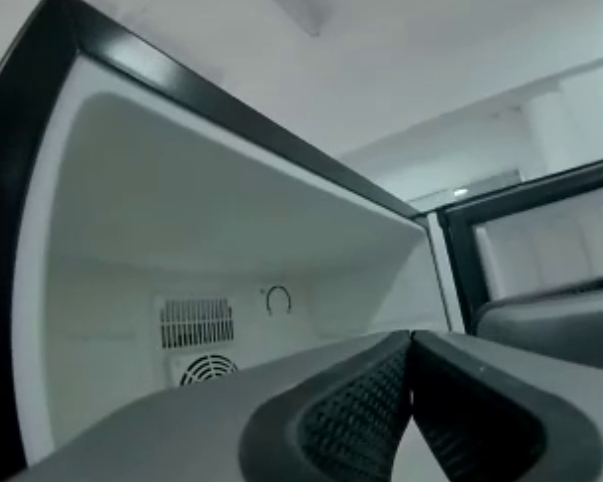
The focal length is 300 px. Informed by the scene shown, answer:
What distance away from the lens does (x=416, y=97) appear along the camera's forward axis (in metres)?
2.245

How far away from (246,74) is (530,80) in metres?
3.539

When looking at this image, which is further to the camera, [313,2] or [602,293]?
[313,2]

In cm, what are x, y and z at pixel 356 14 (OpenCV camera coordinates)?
(46.5, -256.3, 279.8)

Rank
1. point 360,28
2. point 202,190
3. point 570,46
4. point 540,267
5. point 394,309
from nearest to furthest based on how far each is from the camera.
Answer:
point 202,190 < point 540,267 < point 394,309 < point 570,46 < point 360,28

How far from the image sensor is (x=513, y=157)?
2.721 meters

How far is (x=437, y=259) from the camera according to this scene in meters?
0.388

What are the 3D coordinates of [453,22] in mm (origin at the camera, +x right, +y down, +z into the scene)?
(1283, -2036, 2045)

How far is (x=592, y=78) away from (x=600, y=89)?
4.89 inches

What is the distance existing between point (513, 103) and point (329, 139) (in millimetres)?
1742

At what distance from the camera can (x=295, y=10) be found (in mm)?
2769

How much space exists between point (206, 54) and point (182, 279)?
13.268 ft

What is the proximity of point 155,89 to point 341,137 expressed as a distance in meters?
2.751

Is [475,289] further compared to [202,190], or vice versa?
[475,289]

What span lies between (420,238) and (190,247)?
11.40 inches

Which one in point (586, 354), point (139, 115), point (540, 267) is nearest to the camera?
point (586, 354)

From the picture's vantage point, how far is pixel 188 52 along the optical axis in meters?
3.445

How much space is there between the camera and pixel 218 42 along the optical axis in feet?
10.821

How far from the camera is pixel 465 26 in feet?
6.460

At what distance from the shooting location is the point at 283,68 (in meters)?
3.362

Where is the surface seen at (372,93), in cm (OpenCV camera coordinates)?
(60.7, -138.4, 253.8)

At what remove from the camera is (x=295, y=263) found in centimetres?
41.5

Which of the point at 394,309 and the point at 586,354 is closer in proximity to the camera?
the point at 586,354
